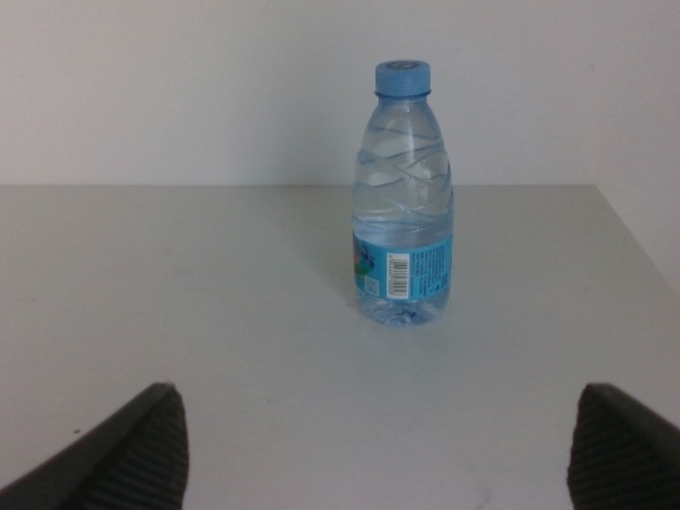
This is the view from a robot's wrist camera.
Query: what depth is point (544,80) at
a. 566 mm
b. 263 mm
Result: a.
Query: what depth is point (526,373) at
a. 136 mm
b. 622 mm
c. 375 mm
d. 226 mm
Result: c.
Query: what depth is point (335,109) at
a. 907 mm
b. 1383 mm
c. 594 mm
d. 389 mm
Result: c.
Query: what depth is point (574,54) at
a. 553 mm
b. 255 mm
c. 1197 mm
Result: a.
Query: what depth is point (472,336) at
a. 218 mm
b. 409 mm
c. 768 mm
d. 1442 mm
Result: b.
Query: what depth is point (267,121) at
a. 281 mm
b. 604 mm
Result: b.
